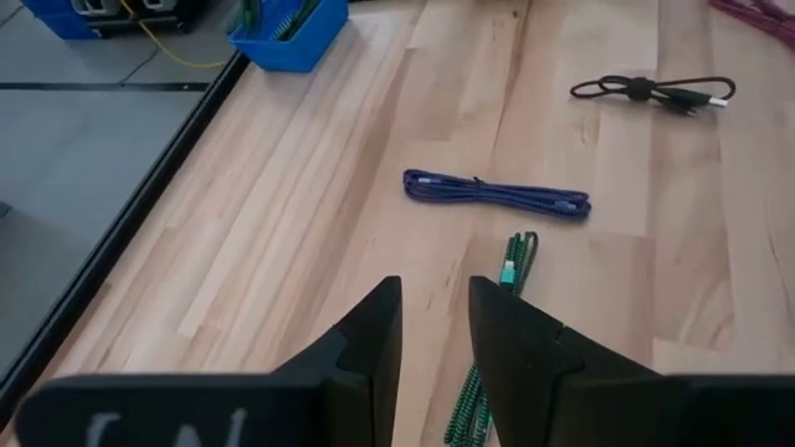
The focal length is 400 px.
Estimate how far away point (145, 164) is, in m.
2.00
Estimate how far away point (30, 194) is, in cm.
214.7
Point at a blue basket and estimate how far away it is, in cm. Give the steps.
Position in the image: (293, 55)
Edge pixels: (249, 58), (342, 27)
Size in pixels = sqrt((342 - 249)^2 + (58 - 27)^2) = 98 px
Actual size: about 13.5 cm
Depth = focal length * actual size / size in pixels = 400 * 13.5 / 98 = 55.1 cm
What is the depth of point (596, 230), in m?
0.32
